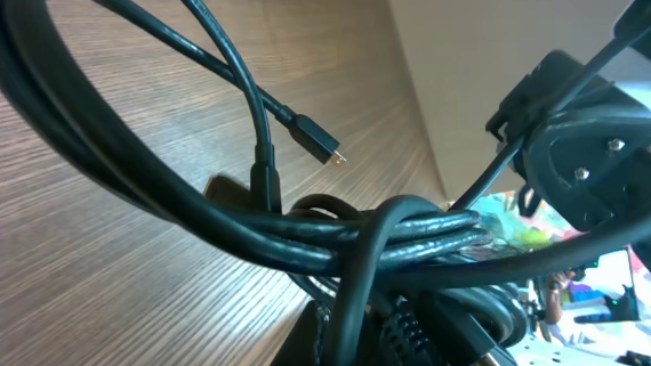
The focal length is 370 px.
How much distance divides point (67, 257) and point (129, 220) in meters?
0.046

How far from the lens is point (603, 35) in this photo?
663 mm

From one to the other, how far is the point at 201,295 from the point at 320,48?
0.380 meters

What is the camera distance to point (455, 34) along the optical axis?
78.1 cm

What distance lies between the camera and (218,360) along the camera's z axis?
319 mm

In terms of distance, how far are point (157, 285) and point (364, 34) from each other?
0.563 meters

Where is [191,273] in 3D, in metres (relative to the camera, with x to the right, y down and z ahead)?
(-0.112, 0.075, 0.311)

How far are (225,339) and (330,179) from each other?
25.0cm

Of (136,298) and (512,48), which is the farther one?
(512,48)

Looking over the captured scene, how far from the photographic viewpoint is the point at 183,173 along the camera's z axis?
321mm

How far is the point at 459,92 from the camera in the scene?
2.712 feet

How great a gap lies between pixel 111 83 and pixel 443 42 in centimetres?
70.4

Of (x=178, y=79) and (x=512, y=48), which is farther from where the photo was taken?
(x=512, y=48)

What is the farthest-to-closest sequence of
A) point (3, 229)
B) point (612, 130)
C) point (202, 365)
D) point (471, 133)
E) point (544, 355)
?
point (471, 133) → point (544, 355) → point (202, 365) → point (3, 229) → point (612, 130)

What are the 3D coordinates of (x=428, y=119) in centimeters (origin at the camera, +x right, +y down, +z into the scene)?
(24.9, -15.4, 88.5)

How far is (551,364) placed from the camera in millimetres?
379

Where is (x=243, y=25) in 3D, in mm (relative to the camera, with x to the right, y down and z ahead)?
(-90, -174, 413)

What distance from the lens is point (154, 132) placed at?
0.305 meters

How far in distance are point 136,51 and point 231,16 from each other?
130 mm

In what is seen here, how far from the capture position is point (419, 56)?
0.838m

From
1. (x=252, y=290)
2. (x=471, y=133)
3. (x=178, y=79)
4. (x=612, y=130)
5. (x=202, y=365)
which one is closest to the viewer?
(x=612, y=130)

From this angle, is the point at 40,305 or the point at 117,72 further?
the point at 117,72

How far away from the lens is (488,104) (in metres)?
0.807
